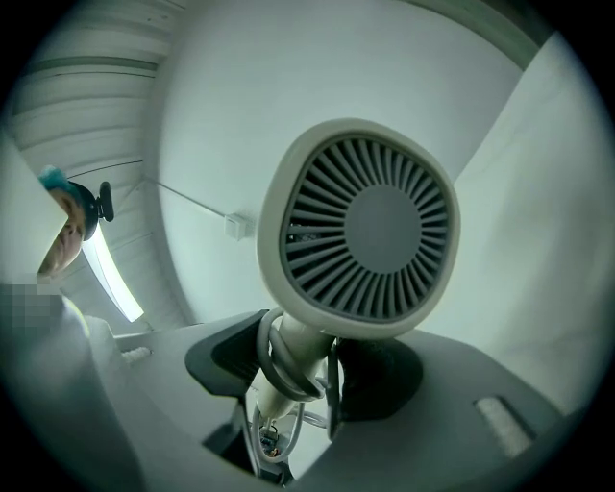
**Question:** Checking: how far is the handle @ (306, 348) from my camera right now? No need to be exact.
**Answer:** 83 mm.

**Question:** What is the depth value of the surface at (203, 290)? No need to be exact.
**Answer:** 995 mm.

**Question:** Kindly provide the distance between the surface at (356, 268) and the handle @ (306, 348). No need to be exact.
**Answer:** 64 mm.

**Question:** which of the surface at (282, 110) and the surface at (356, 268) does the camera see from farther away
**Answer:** The surface at (282, 110).

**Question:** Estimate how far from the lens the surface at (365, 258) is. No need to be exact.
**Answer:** 65 mm.

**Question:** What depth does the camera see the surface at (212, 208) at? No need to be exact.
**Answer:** 574 mm.

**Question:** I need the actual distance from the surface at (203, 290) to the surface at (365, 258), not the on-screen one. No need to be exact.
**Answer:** 1329 mm.

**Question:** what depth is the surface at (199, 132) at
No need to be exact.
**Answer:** 431 mm.

